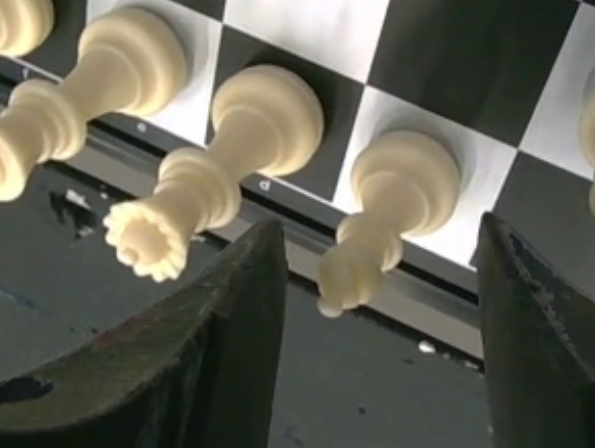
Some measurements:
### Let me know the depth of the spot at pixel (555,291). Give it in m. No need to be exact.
0.11 meters.

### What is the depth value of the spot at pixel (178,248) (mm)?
147 millimeters.

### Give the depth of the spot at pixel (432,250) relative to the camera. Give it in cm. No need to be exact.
19 centimeters.

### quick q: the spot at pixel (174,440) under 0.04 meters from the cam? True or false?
False.

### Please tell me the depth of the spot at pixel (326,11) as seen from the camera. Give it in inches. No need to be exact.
7 inches.

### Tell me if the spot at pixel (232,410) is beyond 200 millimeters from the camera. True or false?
False.

